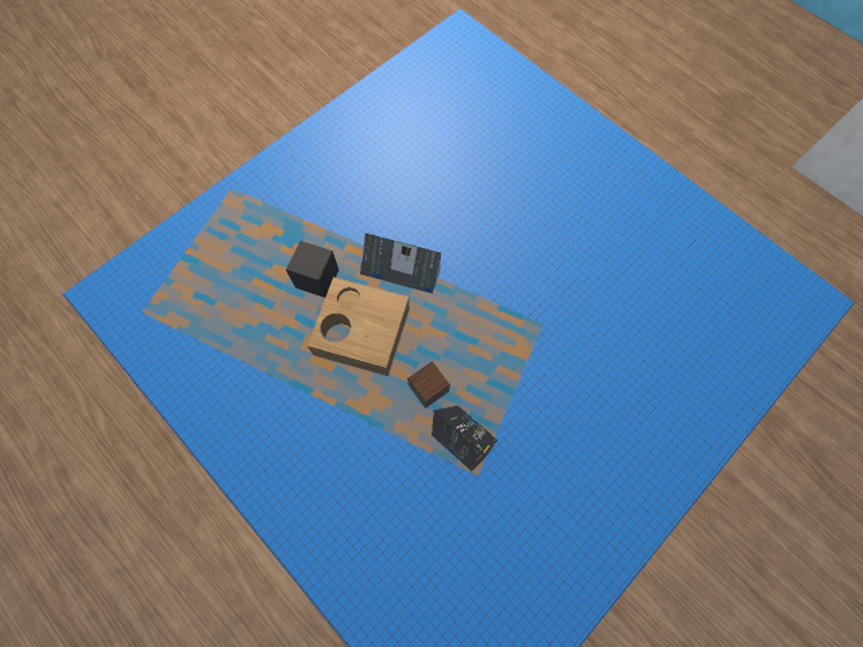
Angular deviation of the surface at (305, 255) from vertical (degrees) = 90°
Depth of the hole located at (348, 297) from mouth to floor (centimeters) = 1.2 cm
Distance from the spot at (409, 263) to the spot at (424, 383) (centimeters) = 18.1 cm
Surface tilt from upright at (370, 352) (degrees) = 90°
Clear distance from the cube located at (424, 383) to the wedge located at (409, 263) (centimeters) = 11.4 cm
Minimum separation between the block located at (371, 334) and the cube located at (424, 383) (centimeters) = 3.1 cm
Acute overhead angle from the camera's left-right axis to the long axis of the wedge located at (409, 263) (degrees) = 16°
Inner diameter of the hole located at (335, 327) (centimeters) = 4.2 cm
